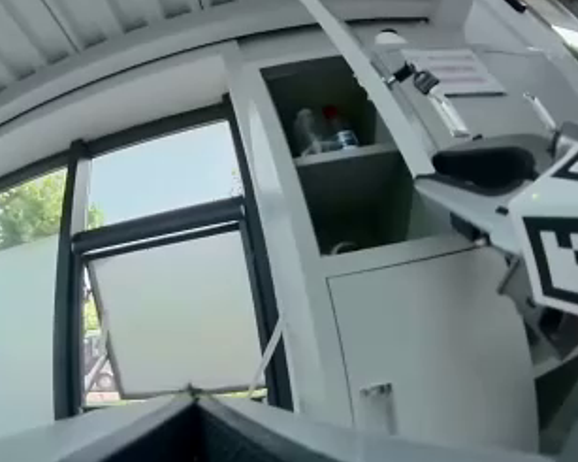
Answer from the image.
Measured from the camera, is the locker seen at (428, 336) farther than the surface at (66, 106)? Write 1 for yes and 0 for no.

0

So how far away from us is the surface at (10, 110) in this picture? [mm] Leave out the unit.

1031

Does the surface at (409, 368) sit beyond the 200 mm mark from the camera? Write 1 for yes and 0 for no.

1

